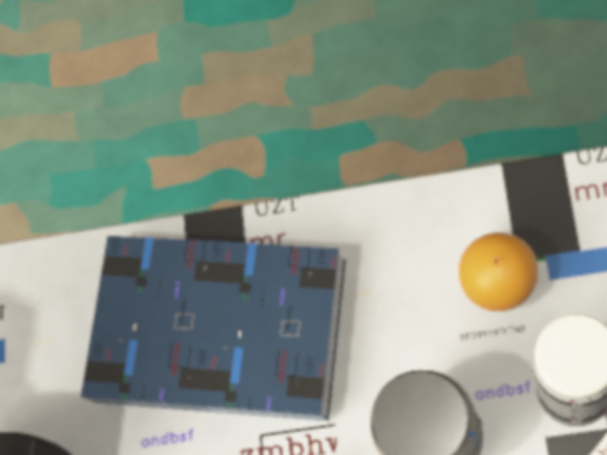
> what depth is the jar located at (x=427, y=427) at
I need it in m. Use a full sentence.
The depth of the jar located at (x=427, y=427) is 0.880 m.
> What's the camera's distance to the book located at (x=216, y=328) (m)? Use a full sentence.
The distance between the lens and the book located at (x=216, y=328) is 1.016 m.
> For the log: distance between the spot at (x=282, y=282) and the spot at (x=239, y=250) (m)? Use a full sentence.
A straight line from the spot at (x=282, y=282) to the spot at (x=239, y=250) would be 0.047 m long.
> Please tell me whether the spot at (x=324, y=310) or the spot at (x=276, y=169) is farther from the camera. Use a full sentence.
Of the spot at (x=324, y=310) and the spot at (x=276, y=169), the one with the larger depth is the spot at (x=276, y=169).
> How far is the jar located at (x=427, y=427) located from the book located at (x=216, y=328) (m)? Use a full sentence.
The distance from the jar located at (x=427, y=427) to the book located at (x=216, y=328) is 0.219 m.
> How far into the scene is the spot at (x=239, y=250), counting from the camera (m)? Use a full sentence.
The range from the camera to the spot at (x=239, y=250) is 1.032 m.
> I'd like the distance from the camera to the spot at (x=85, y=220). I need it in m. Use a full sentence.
From the viewpoint of this photo, the spot at (x=85, y=220) is 2.049 m away.
